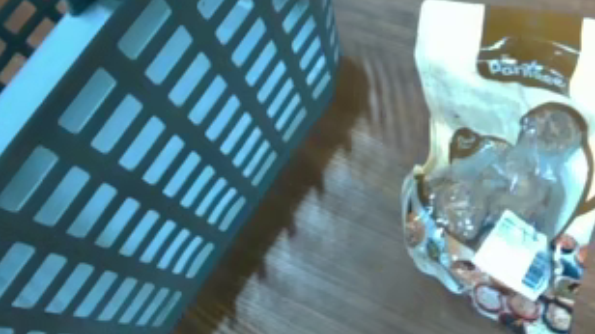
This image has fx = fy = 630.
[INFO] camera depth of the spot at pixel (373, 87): 18.8 inches
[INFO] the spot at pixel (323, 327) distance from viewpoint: 16.6 inches
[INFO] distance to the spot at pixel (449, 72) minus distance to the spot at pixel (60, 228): 5.9 inches
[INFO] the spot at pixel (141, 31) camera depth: 9.6 inches
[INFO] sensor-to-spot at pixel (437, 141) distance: 17.4 inches
